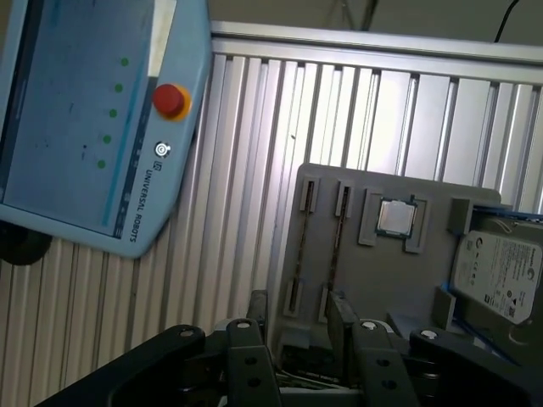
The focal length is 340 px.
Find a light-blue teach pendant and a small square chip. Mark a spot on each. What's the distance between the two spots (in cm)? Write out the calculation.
Light-blue teach pendant: at (76, 110), depth ≈ 35.6 cm
Small square chip: at (394, 218), depth ≈ 33.4 cm
Difference in the image plane ≈ 35.1 cm
Depth difference = 35.6 − 33.4 = 2.2 cm
Distance = √(difference in the image plane² + depth difference²) = √(35.1² + 2.2²) = 35.2 cm
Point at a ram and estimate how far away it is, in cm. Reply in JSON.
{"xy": [301, 251], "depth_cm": 35.2}
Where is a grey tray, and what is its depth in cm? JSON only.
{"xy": [400, 280], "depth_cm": 34.6}
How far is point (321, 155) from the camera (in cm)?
35.7
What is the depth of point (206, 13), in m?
0.333
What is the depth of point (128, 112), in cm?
34.8
